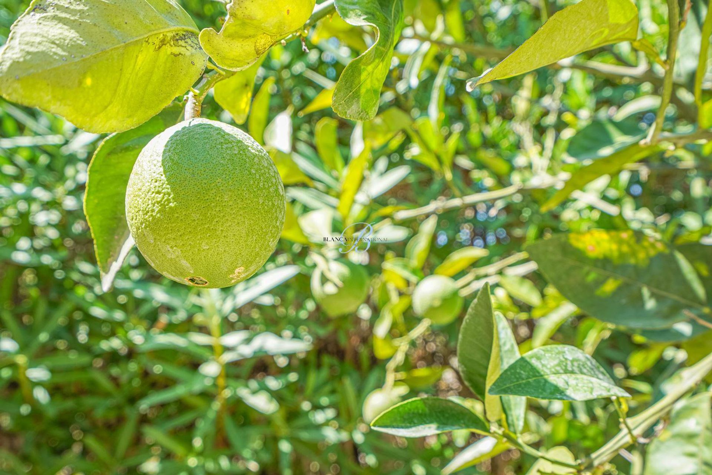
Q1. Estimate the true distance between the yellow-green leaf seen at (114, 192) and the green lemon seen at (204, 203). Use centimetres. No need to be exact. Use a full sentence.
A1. From the yellow-green leaf seen at (114, 192) to the green lemon seen at (204, 203) it is 7 cm.

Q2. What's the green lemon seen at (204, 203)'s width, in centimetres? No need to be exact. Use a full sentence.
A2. Width-wise, the green lemon seen at (204, 203) comes in at 6 cm.

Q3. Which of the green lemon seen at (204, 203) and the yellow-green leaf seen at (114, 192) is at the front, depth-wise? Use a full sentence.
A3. Out of the green lemon seen at (204, 203) and the yellow-green leaf seen at (114, 192), closest to the camera is the green lemon.

